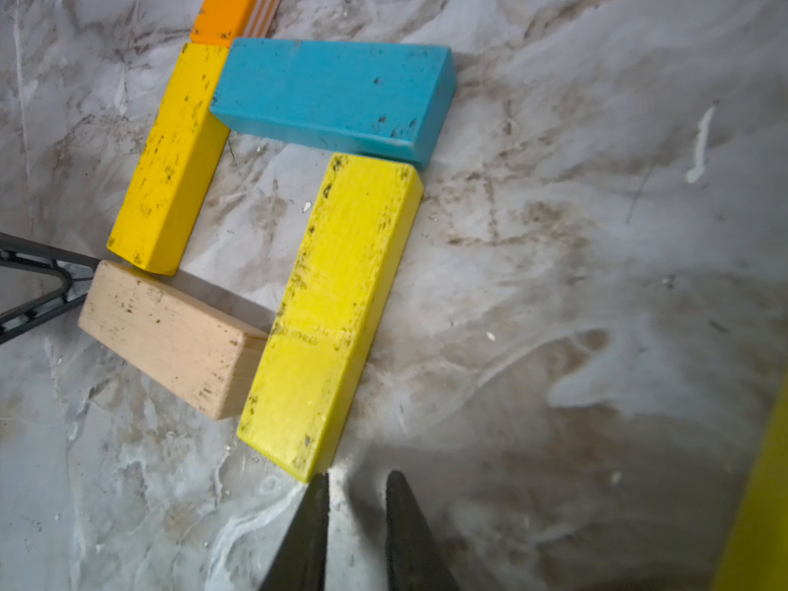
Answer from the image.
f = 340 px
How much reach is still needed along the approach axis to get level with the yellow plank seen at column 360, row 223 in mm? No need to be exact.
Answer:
35 mm
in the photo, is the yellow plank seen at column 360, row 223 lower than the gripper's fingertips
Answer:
no
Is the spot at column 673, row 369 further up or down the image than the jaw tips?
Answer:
up
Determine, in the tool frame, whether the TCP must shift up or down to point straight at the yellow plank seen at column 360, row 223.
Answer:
up
